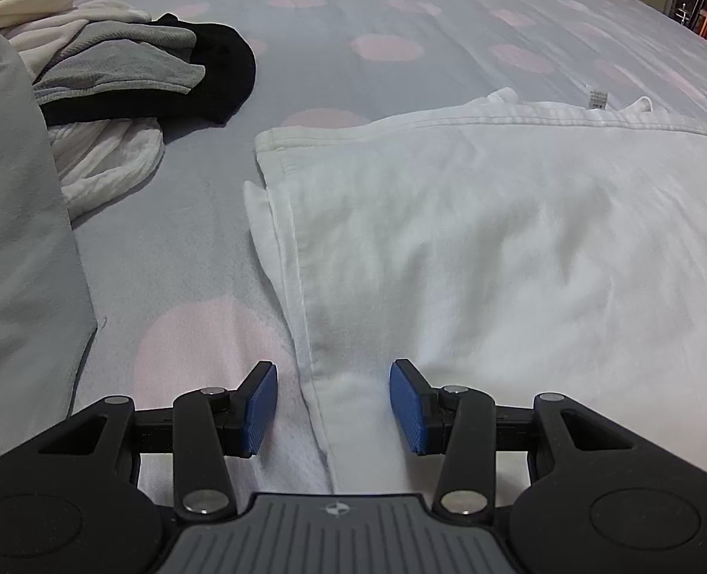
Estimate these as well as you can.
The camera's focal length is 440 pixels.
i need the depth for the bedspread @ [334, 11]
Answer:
The depth of the bedspread @ [334, 11] is 457 mm.
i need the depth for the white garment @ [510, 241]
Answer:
The depth of the white garment @ [510, 241] is 197 mm.
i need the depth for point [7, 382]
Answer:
The depth of point [7, 382] is 135 mm.
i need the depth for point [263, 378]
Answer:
The depth of point [263, 378] is 127 mm.
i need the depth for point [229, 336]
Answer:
The depth of point [229, 336] is 171 mm.
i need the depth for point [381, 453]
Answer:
The depth of point [381, 453] is 144 mm.
